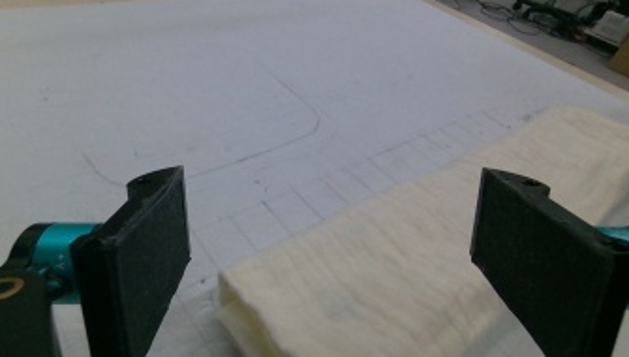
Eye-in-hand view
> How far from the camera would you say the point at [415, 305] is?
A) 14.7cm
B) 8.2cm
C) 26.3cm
A
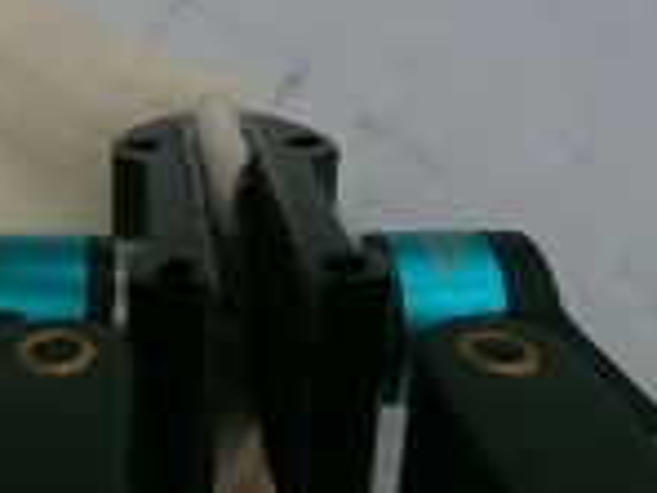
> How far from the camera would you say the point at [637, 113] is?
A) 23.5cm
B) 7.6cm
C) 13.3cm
C
